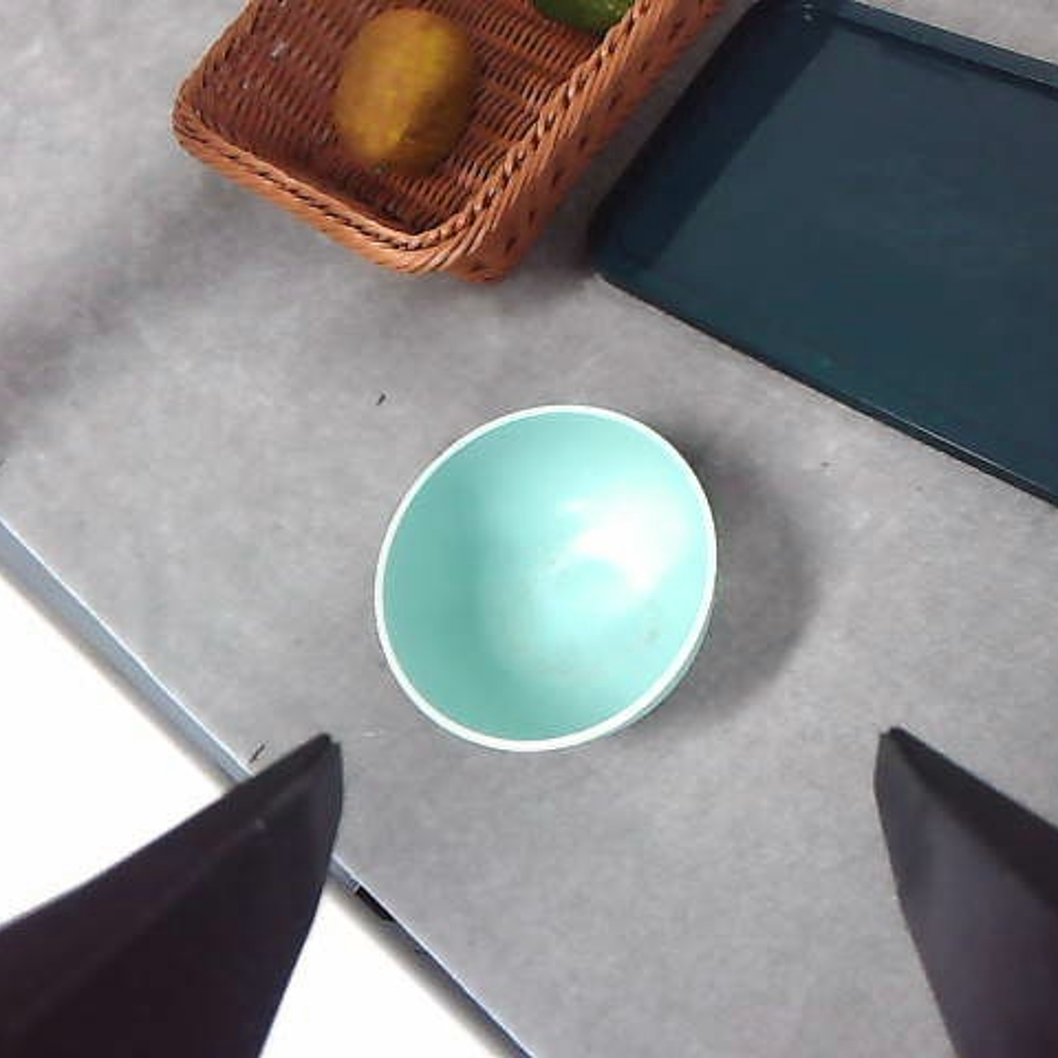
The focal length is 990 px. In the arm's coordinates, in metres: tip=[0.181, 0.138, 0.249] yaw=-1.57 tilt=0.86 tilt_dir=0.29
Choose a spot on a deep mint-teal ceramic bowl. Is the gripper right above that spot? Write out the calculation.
Deep mint-teal ceramic bowl: at (543, 574)
Spot straight below the gripper: (828, 908)
Error right in the image ≈ -0.097 m
Error up in the image ≈ 0.121 m
Image right, in the arm's axes = (cos(yaw), sin(yaw)) = (cos(-1.57), sin(-1.57)) = (0.001, -1.000)
Image up, in the arm's axes = (-sin(yaw), cos(yaw)) = (1.000, 0.001)
Move = error right * image right + error up * image up = -0.097 * (0.001, -1.000) + 0.121 * (1.000, 0.001) = (0.121, 0.097) m
New position = tip + move = (0.181, 0.138) + (0.121, 0.097) = (0.302, 0.235) m
Distance to move = sqrt(0.121^2 + 0.097^2) = 0.155 m
Lined up (within 0.02 m)? 0.155 >= 0.02, so no
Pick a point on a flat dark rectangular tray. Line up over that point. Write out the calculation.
Flat dark rectangular tray: at (966, 245)
Spot straight below the gripper: (828, 908)
Error right in the image ≈ 0.074 m
Error up in the image ≈ 0.236 m
Image right, in the arm's axes = (cos(yaw), sin(yaw)) = (cos(-1.57), sin(-1.57)) = (0.001, -1.000)
Image up, in the arm's axes = (-sin(yaw), cos(yaw)) = (1.000, 0.001)
Move = error right * image right + error up * image up = 0.074 * (0.001, -1.000) + 0.236 * (1.000, 0.001) = (0.236, -0.074) m
New position = tip + move = (0.181, 0.138) + (0.236, -0.074) = (0.417, 0.064) m
Distance to move = sqrt(0.236^2 + (-0.074)^2) = 0.247 m
Already lined up (within 0.02 m)? 0.247 >= 0.02, so no
